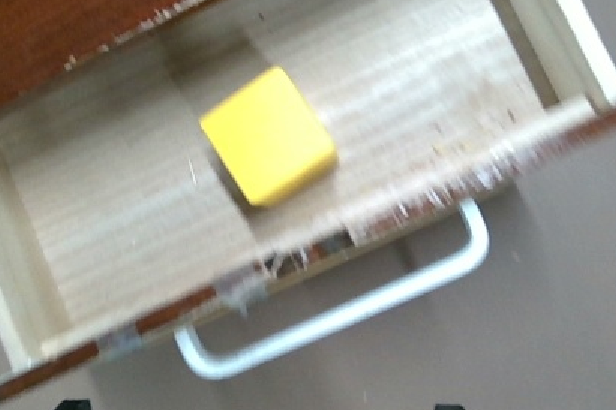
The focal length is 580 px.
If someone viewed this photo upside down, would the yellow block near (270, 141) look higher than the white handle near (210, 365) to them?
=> No.
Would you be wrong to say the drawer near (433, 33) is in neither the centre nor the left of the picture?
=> No.
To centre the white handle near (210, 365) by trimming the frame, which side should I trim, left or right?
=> Right.
